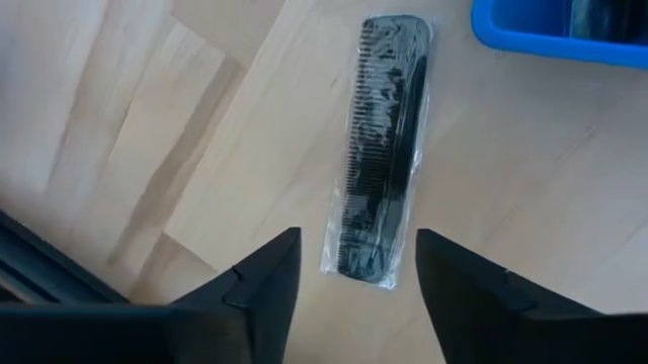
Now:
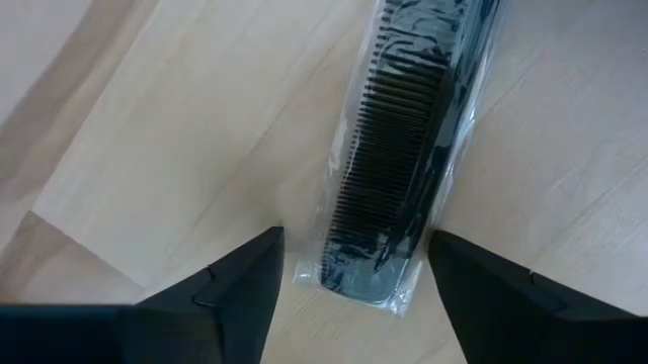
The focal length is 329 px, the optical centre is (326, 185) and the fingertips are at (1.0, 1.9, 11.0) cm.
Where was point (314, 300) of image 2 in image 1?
[332, 281]
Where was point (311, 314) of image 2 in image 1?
[330, 292]
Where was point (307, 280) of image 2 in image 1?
[328, 267]
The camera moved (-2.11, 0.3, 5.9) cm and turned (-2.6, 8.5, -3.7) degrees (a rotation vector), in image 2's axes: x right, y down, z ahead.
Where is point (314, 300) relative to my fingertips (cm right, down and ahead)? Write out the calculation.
Same point in image 1: (332, 281)
Lens distortion: small
With the camera's turn undone = (332, 281) rotated by (2.6, -8.5, 3.7) degrees = (277, 264)
Shift in x = 277 - 314 = -37 px
Pixels from centre = 277 - 326 = -49 px
Depth = (focal length * move right - pixels from centre * move ahead) / shift = (329 * (-2.11) - (-49) * 5.9) / (-37) = (-694.19 - (-289.1)) / (-37) = -405.09 / (-37) = 10.9 cm
Right of the camera = (x - centre x) * depth / focal length = (314 - 326) * 10.9 / 329 = -0.4 cm
Down from the camera = (y - centre y) * depth / focal length = (300 - 185) * 10.9 / 329 = 3.8 cm
Offset = (right, down, depth) - fingertips = (-0.4, 3.8, 10.9) - (1.0, 1.9, 11.0) = (-1.4, 1.9, -0.1) cm
Between the fingers? no
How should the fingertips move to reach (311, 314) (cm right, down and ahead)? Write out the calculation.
Same point in image 1: (330, 292)
Lens distortion: small
With the camera's turn undone = (330, 292) rotated by (2.6, -8.5, 3.7) degrees = (275, 275)
Shift in y = 275 - 314 = -39 px
Pixels from centre = 275 - 185 = 90 px
Depth = (focal length * move down - pixels from centre * move ahead) / shift = (329 * 0.3 - 90 * 5.9) / (-39) = (98.7 - 531) / (-39) = -432.3 / (-39) = 11.1 cm
Right of the camera = (x - centre x) * depth / focal length = (311 - 326) * 11.1 / 329 = -0.5 cm
Down from the camera = (y - centre y) * depth / focal length = (314 - 185) * 11.1 / 329 = 4.4 cm
Offset = (right, down, depth) - fingertips = (-0.5, 4.4, 11.1) - (1.0, 1.9, 11.0) = (-1.5, 2.5, 0.1) cm
Between the fingers? no
